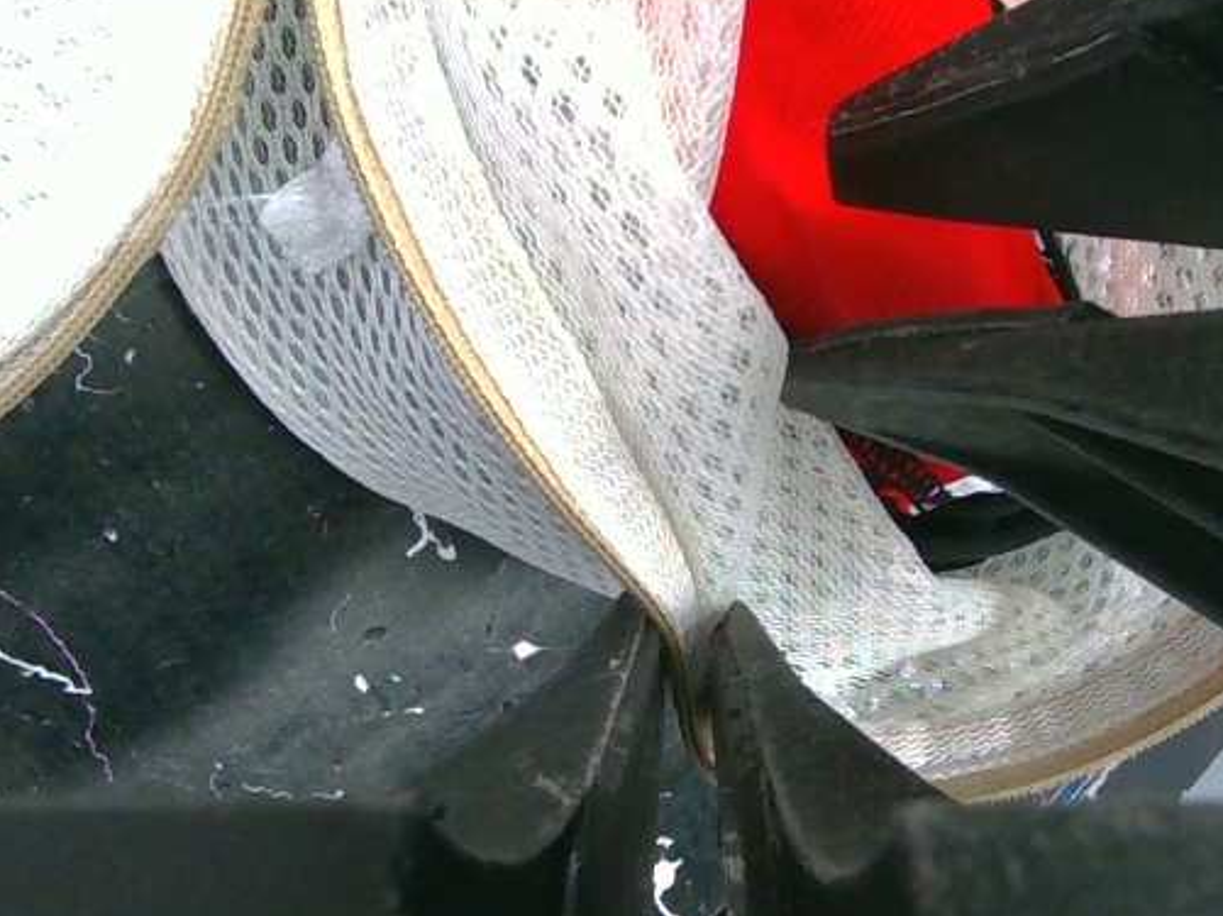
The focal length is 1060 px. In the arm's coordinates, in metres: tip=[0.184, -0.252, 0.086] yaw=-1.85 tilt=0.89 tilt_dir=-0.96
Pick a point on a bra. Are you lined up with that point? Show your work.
Bra: pixel (858, 35)
Spot straight below the gripper: (461, 512)
Error right in the image ≈ 0.032 m
Error up in the image ≈ 0.081 m
Image right, in the arm's axes = (cos(yaw), sin(yaw)) = (cos(-1.85), sin(-1.85)) = (-0.276, -0.961)
Image up, in the arm's axes = (-sin(yaw), cos(yaw)) = (0.961, -0.276)
Move = error right × image right + error up × image up = 0.032 × (-0.276, -0.961) + 0.081 × (0.961, -0.276) = (0.069, -0.053) m
Target = tip + move = (0.184, -0.252) + (0.069, -0.053) = (0.253, -0.305) m
Length of the move = √(0.069² + (-0.053)²) = 0.087 m
Lined up (within 0.02 m)? 0.087 ≥ 0.02, so no
